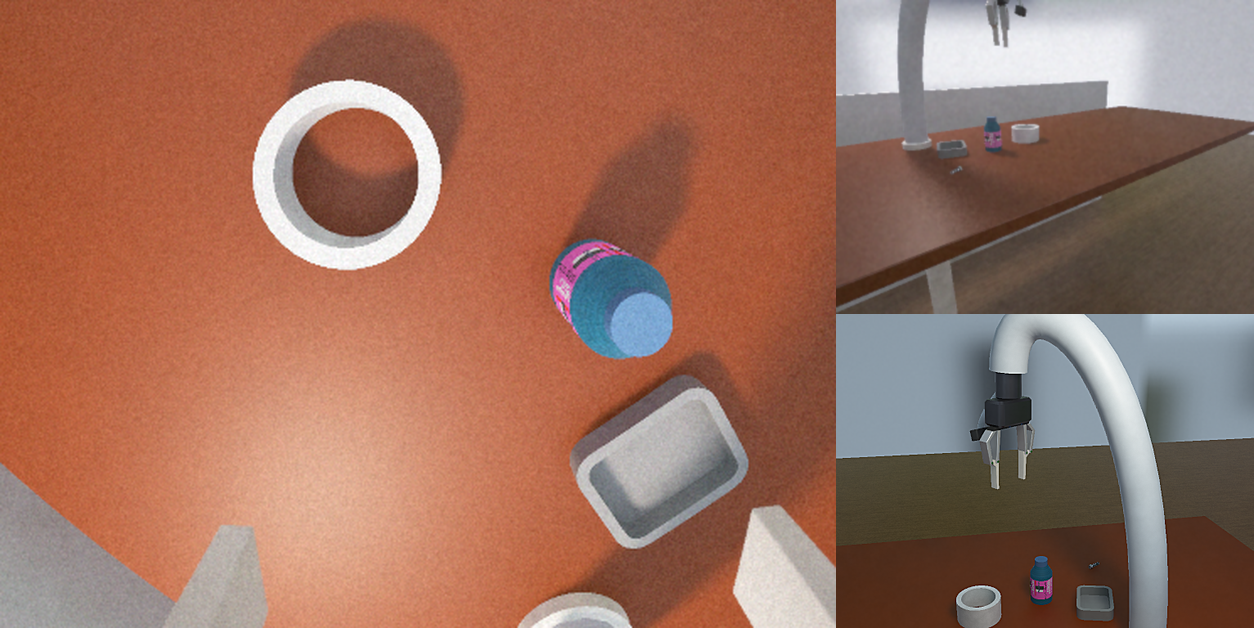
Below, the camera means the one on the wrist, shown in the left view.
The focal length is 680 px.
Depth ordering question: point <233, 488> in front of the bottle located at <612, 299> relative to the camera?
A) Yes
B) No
B

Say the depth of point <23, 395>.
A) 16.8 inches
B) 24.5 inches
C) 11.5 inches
A

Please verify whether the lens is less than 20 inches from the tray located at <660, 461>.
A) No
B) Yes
B

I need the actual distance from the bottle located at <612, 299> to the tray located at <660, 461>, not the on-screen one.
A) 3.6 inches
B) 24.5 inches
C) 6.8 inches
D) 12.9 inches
C

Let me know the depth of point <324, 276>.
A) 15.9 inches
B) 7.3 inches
A

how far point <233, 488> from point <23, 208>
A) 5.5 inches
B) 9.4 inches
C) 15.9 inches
B

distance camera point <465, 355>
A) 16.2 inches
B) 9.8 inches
A

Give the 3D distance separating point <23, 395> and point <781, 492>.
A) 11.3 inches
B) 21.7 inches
B

